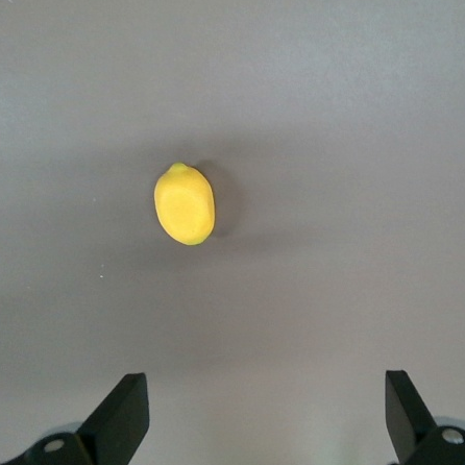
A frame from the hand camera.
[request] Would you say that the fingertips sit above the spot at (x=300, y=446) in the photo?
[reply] yes
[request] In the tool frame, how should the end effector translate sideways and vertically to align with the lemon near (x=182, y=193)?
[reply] left: 10.0 centimetres and up: 7.0 centimetres
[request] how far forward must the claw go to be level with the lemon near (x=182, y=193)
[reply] 26.2 centimetres
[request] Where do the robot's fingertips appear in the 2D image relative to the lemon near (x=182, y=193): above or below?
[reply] below
